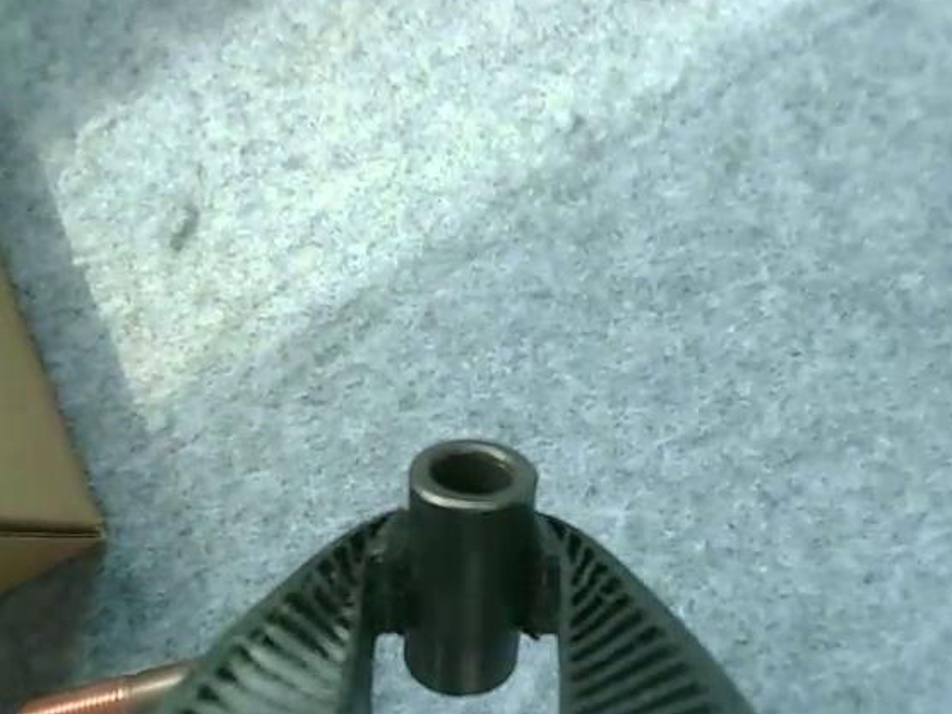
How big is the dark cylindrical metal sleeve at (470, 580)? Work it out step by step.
True size ≈ 4.0 cm
Endpoints: (469, 694), (473, 441)
Size in the image = √((473 - 469)² + (694 - 441)²) = 253 px
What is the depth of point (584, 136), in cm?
18.8
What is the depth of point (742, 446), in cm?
16.9
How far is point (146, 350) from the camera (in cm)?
19.2
